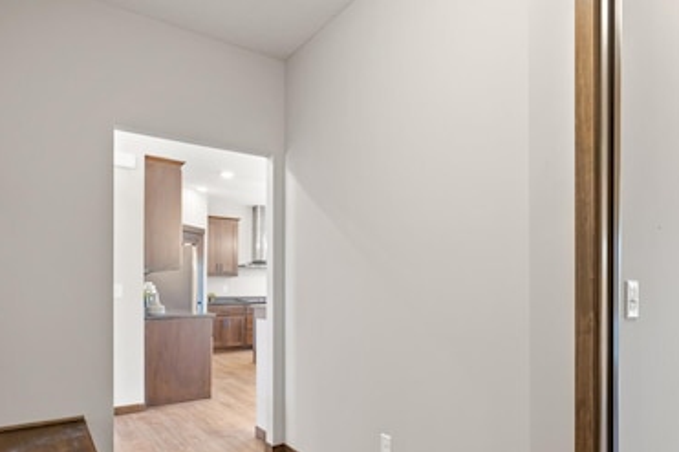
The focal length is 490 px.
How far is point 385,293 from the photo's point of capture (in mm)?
2431

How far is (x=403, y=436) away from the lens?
2.22m

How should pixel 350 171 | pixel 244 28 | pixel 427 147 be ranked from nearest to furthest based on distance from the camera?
pixel 427 147
pixel 350 171
pixel 244 28

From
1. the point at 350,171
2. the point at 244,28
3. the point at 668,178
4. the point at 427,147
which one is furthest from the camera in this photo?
the point at 244,28

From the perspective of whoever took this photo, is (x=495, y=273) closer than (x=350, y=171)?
Yes

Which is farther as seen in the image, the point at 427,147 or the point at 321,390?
the point at 321,390

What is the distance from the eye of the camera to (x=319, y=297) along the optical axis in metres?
3.05

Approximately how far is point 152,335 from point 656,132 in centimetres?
477

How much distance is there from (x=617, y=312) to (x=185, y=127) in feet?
9.06

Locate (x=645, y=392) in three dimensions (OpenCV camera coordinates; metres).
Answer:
(1.00, 0.54, 1.42)

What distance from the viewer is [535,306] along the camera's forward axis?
53.1 inches

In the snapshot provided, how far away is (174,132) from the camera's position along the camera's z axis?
128 inches

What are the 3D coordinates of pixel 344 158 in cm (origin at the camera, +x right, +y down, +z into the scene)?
(6, -37, 288)

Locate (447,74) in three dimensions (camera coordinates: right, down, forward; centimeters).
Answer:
(48, -64, 214)

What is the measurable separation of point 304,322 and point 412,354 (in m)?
1.14

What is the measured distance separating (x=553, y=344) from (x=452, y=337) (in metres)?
0.72

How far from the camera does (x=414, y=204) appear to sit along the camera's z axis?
228cm

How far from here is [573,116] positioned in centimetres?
128

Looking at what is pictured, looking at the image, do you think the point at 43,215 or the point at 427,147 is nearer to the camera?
the point at 427,147

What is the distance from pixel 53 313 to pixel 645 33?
3016 millimetres

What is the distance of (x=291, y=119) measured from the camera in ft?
11.7

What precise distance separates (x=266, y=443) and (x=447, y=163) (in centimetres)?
248

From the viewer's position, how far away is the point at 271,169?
359cm
